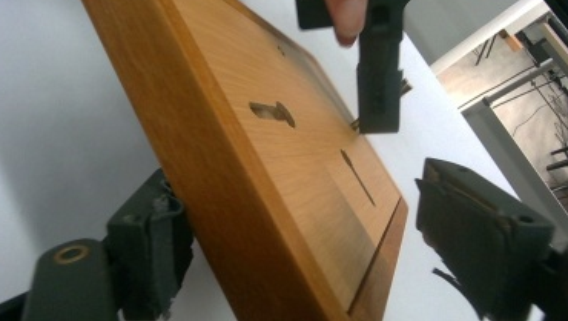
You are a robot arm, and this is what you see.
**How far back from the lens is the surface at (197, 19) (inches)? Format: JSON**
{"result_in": 3.4}

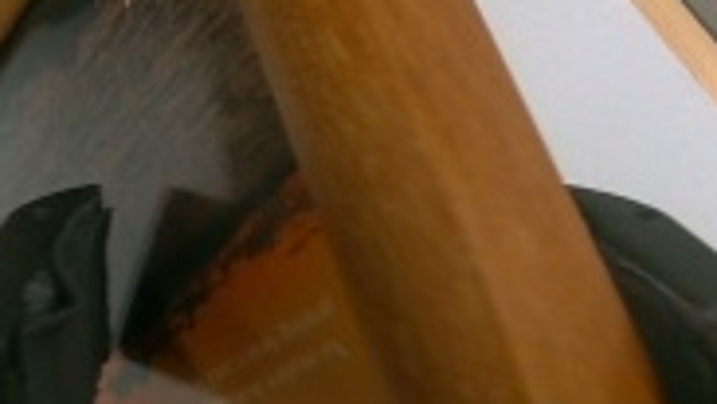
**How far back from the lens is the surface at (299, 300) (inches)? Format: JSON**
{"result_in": 3.3}

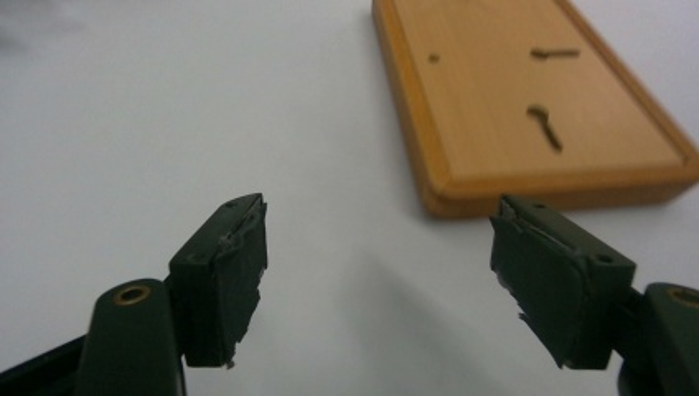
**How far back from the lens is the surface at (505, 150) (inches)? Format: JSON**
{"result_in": 6.2}

